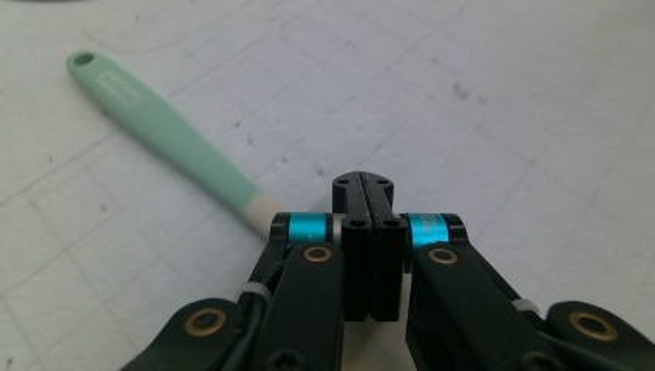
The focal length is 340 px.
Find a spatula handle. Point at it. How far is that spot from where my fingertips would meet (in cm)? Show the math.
Where the fingertips would meet: pixel (356, 207), depth ≈ 11.4 cm
Spatula handle: pixel (159, 129), depth ≈ 13.0 cm
Ahead = object depth − fingertip depth = 13.0 − 11.4 = 1.6 cm
Right of the fingertips ≈ -7.5 cm
Down from the fingertips ≈ -2.9 cm
Distance = √(ahead² + right² + down²) = √(1.6² + (-7.5)² + (-2.9)²) = 8.2 cm
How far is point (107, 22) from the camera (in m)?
0.160
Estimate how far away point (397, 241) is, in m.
0.075
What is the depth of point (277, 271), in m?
0.072
